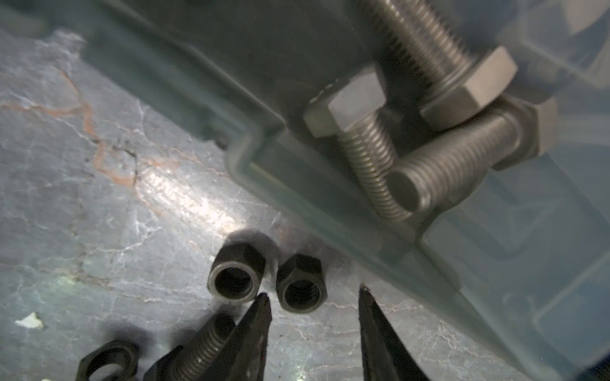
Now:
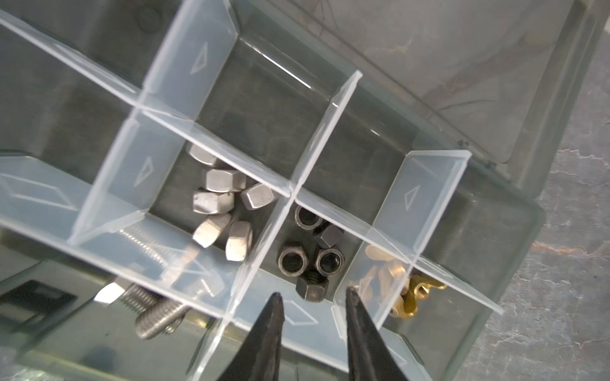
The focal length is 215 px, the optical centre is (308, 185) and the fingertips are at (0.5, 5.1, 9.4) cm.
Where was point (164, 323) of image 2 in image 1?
[460, 179]
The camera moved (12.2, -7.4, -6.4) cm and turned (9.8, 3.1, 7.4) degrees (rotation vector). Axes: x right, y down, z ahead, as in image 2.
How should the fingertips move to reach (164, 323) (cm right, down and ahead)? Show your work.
Same point in image 1: (460, 179)
Lens distortion: small
Corrected for the turn = (460, 179) rotated by (-9.8, -3.1, -7.4) degrees = (444, 197)
Disparity in x = 444 − 164 = 280 px
Pixels from centre = 444 − 308 = 136 px
Depth = (focal length × move right − pixels from centre × move ahead) / disparity = (215 × 12.2 − 136 × (-6.4)) / 280 = (2623 − (-870.4)) / 280 = 3493.4 / 280 = 12.5 cm
Right of the camera ≈ -8.4 cm
Down from the camera ≈ 7.5 cm
Offset = (right, down, depth) − fingertips = (-8.4, 7.5, 12.5) − (0.5, 5.1, 9.4) = (-8.9, 2.4, 3.1) cm
If I closed now, would that point be between the fingertips? no
